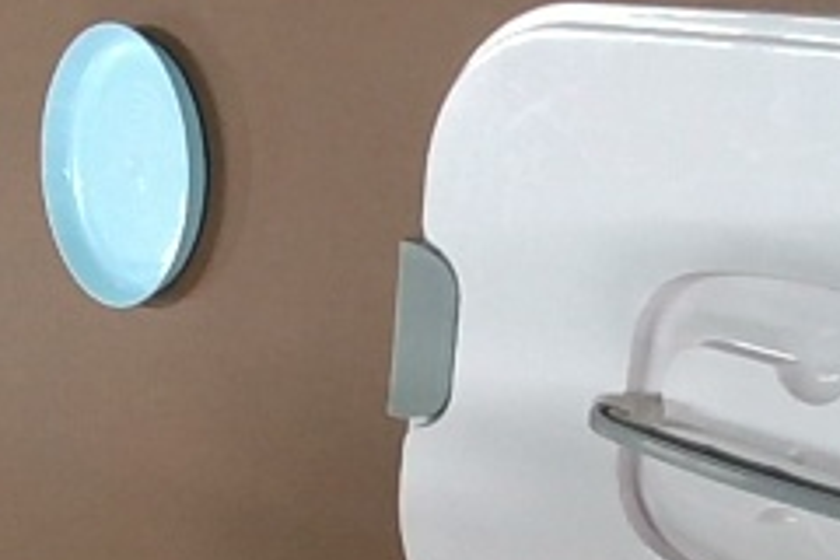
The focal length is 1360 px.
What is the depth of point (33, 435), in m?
1.058
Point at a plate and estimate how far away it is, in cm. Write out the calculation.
Location: (124, 131)
Edge pixels: (126, 26), (126, 306)
Size in pixels = 306 - 26 = 280 px
Real size ≈ 18.3 cm
Distance from the camera = focal length · real size / size in pixels = 1360 · 18.3 / 280 = 88.9 cm
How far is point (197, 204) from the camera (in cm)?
84.1
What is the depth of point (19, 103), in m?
1.019
